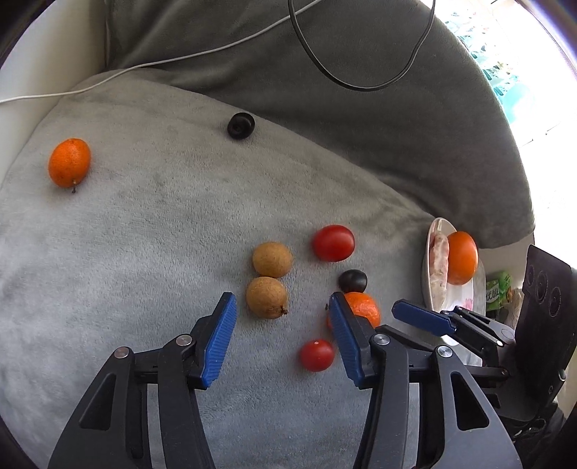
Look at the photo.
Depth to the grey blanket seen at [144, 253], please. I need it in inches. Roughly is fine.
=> 5
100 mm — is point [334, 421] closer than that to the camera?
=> no
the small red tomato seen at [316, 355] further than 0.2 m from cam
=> no
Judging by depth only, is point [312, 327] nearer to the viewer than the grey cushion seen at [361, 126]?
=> yes
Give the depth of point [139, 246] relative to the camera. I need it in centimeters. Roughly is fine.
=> 12
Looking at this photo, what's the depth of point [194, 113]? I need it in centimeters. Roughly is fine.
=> 16
